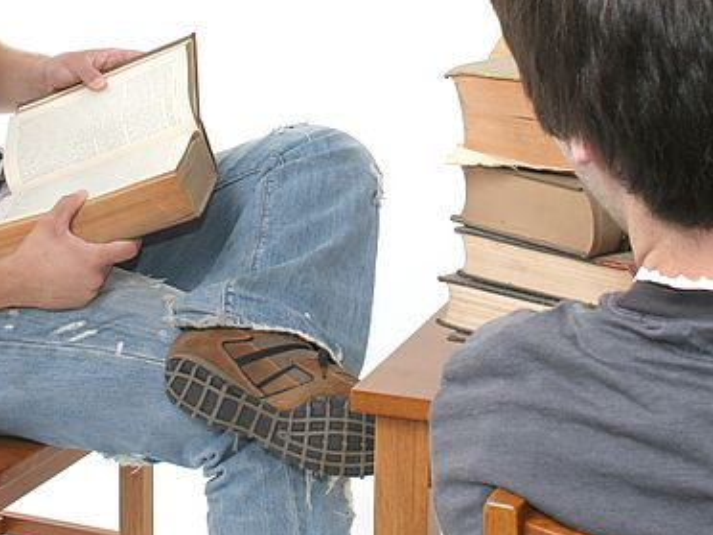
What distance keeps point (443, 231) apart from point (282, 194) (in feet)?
5.99

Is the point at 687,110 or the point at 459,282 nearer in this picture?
the point at 687,110

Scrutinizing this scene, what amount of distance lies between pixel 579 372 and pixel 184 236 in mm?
1259

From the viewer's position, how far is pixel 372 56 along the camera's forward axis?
4.05m

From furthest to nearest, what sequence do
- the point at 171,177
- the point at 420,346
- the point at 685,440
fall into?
the point at 171,177 > the point at 420,346 > the point at 685,440

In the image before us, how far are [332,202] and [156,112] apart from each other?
24cm

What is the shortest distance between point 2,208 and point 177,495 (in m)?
1.35

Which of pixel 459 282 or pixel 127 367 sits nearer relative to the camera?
pixel 459 282

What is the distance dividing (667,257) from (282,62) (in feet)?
9.94

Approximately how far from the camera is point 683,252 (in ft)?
3.60

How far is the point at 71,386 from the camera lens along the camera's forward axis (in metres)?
1.95

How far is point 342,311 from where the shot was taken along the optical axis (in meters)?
2.03

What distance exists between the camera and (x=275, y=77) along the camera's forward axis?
13.4 feet

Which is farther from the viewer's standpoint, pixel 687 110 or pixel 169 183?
pixel 169 183

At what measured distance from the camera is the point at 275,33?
4.08m

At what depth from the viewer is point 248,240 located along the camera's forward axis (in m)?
2.13

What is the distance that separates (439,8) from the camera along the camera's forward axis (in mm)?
4037

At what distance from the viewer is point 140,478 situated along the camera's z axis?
2272 millimetres

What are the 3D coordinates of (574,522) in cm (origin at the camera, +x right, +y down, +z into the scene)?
(12, 15, 105)

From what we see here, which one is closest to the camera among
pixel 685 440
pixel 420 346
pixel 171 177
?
pixel 685 440

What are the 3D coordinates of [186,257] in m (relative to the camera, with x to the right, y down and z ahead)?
(-0.21, -0.01, 2.28)

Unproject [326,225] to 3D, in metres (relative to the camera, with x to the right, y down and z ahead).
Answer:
(-0.03, -0.05, 2.11)

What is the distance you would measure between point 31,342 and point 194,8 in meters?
2.22
